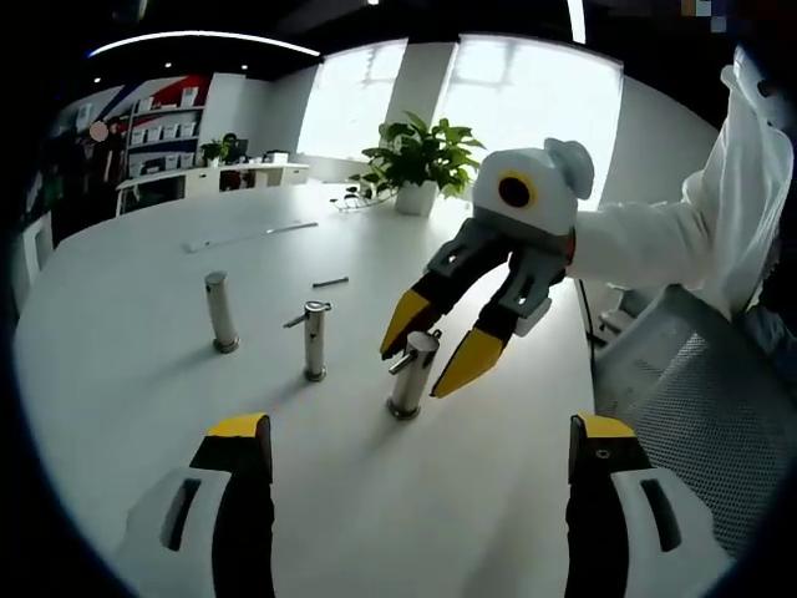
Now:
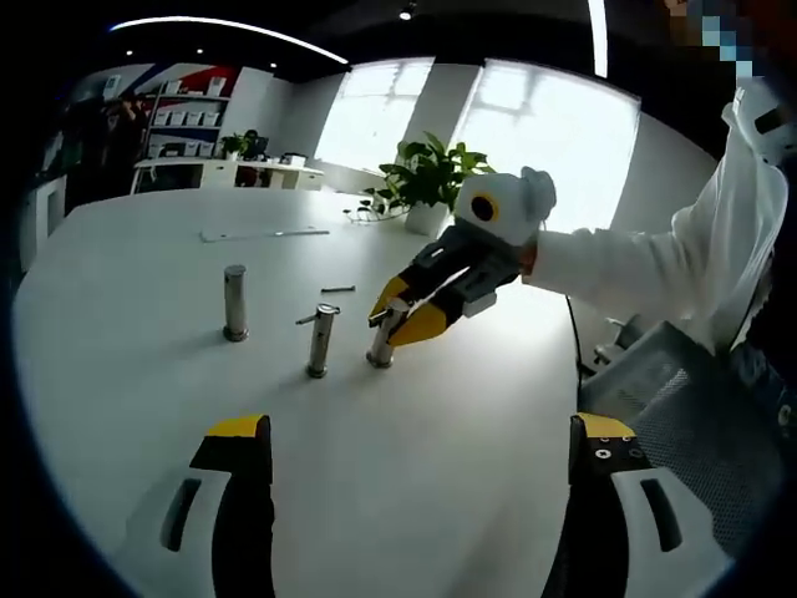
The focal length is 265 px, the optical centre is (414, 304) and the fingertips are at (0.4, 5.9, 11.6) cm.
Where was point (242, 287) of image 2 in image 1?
[225, 295]
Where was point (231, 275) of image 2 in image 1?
[211, 284]
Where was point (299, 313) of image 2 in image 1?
[290, 312]
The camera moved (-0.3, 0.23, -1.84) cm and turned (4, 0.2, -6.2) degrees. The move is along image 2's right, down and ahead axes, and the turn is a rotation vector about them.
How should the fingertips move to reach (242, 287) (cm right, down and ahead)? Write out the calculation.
In image 1: (225, 295)
Lens distortion: too large to triangulate
Depth by eye ~ 18.2 cm
Right of the camera ~ -14.1 cm
Down from the camera ~ -1.4 cm
From the fingertips = (right, down, depth) - fingertips = (-14.1, -1.4, 18.2) - (0.4, 5.9, 11.6) = (-14.5, -7.3, 6.6) cm
Between the fingers? no
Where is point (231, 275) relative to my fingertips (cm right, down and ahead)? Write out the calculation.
In image 1: (211, 284)
Lens distortion: too large to triangulate
Depth by eye ~ 16.9 cm
Right of the camera ~ -14.4 cm
Down from the camera ~ -2.2 cm
From the fingertips = (right, down, depth) - fingertips = (-14.4, -2.2, 16.9) - (0.4, 5.9, 11.6) = (-14.8, -8.1, 5.3) cm
Between the fingers? no
